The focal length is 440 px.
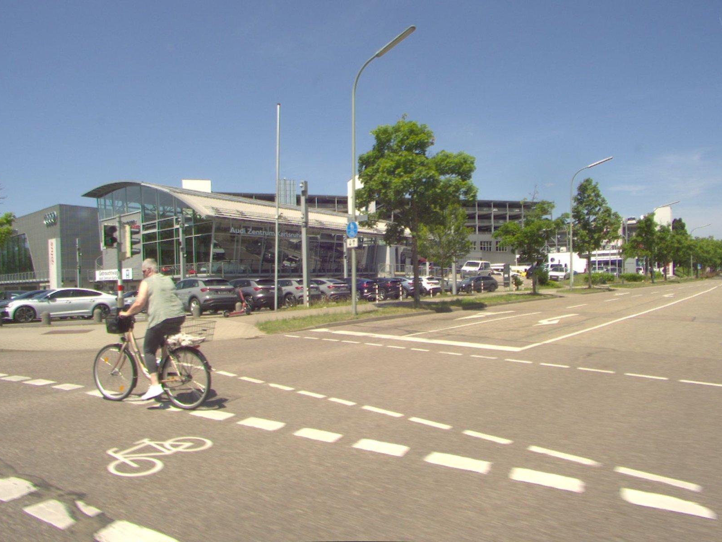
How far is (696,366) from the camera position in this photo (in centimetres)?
768

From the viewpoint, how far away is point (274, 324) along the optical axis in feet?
45.9

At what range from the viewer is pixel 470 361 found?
26.9ft

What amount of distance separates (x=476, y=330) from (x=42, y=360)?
34.4 ft

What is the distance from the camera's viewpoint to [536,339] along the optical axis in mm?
11011

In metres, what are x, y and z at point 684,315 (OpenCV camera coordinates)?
(12.36, 1.63, 17.03)

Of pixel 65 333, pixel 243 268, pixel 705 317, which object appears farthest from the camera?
pixel 243 268

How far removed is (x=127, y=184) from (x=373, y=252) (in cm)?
2777

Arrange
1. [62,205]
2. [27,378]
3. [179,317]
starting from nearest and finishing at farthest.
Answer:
[179,317] → [27,378] → [62,205]

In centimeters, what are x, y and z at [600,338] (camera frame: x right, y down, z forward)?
(591, 162, 1098)

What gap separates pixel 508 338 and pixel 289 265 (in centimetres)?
3516

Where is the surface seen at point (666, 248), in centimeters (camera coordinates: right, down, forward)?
(3931, -281, 5747)

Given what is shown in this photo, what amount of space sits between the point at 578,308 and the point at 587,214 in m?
19.0

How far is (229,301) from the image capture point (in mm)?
18948

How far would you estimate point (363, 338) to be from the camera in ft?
37.2

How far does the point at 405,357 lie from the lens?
855 cm

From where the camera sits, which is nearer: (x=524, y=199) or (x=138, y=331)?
(x=138, y=331)

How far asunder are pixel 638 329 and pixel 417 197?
8.31 meters

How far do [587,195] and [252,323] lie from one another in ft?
105

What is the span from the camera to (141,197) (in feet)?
142

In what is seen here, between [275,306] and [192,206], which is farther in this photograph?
[192,206]

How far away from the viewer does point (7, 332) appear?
43.6ft

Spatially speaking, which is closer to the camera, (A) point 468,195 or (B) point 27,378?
(B) point 27,378
